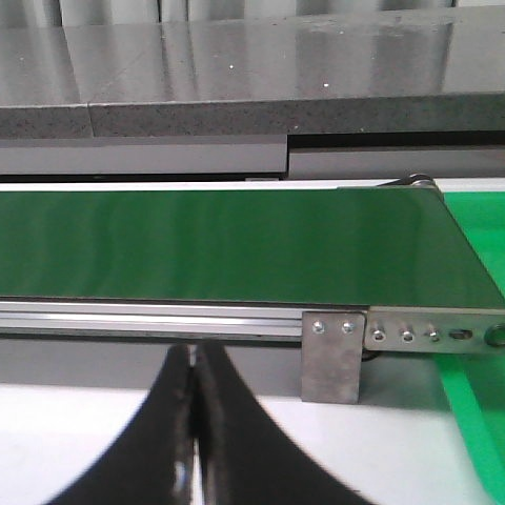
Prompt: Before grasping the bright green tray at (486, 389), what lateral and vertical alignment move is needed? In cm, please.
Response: Right 17.6 centimeters and down 12.3 centimeters

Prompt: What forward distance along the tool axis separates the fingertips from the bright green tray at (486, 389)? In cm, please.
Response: 16.2 centimeters

